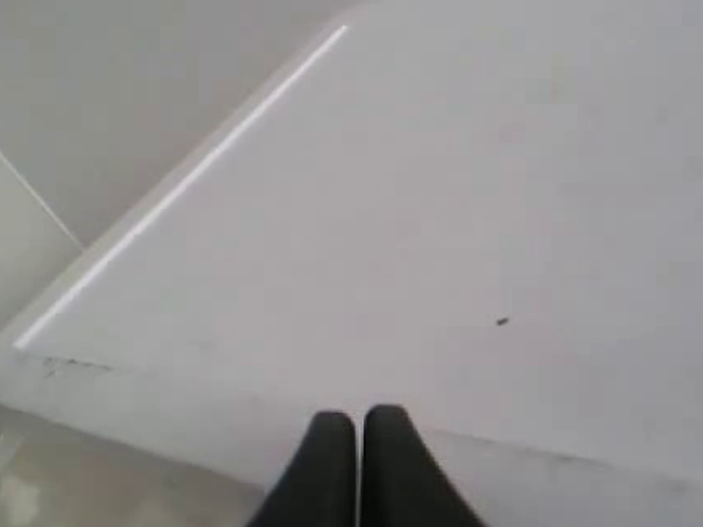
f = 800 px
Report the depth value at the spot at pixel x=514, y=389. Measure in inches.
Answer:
Approx. 5.5 inches.
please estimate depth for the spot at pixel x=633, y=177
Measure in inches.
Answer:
Approx. 6.8 inches.
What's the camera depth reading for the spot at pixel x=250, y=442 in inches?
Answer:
Approx. 6.5 inches.
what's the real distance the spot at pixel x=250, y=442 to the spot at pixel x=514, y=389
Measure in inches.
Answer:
Approx. 2.2 inches.
